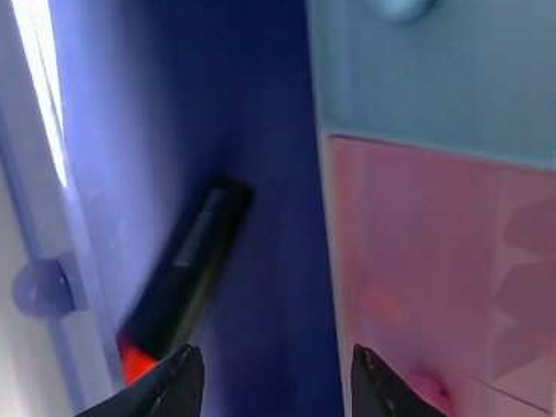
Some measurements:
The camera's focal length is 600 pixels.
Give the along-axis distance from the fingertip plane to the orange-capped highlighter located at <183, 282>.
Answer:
Approximately 2.7 inches.
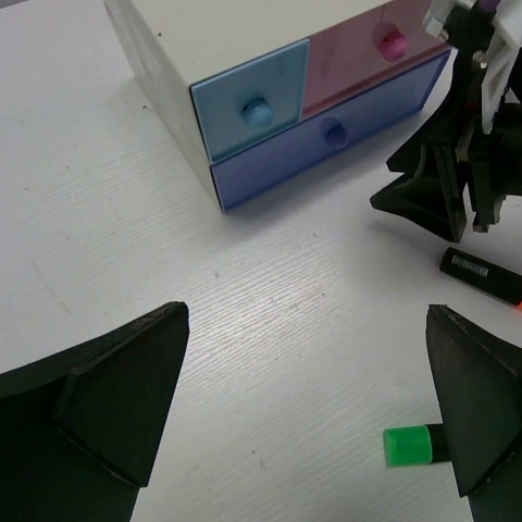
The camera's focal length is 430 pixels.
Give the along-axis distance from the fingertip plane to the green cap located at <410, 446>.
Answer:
Approximately 0.5 inches.
